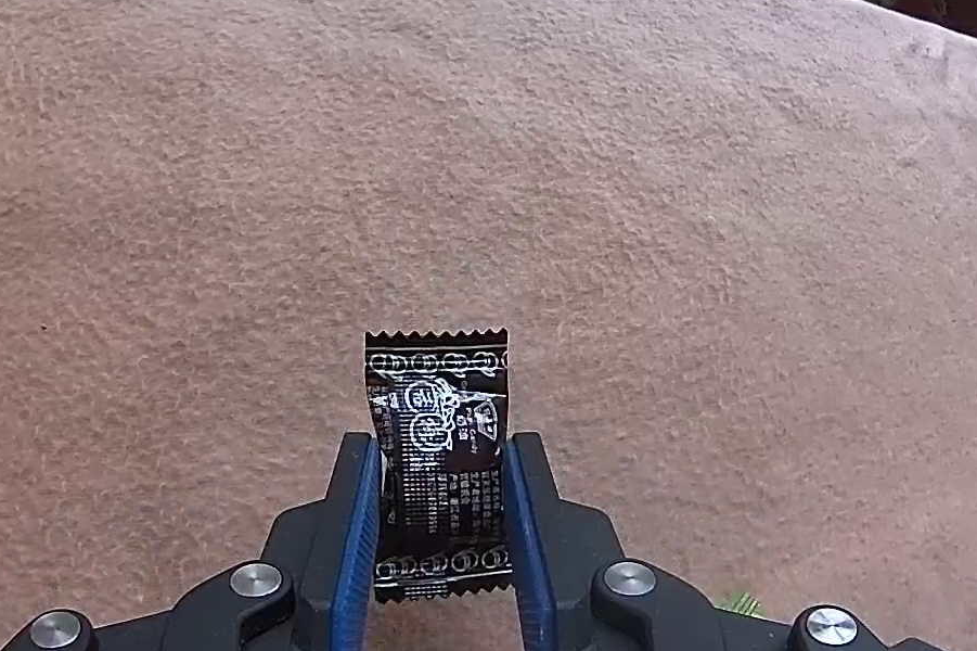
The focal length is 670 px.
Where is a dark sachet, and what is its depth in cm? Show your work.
Location: (439, 390)
Edge pixels: (435, 335), (442, 596)
Size in the image = √((442 - 435)² + (596 - 335)²) = 261 px
Physical size ≈ 5.1 cm
Distance = focal length × physical size / size in the image = 670 × 5.1 / 261 = 13.1 cm
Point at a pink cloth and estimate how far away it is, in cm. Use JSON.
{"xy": [807, 262], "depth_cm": 19.4}
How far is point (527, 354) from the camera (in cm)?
16.2
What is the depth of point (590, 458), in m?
0.154
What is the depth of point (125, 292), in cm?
14.7
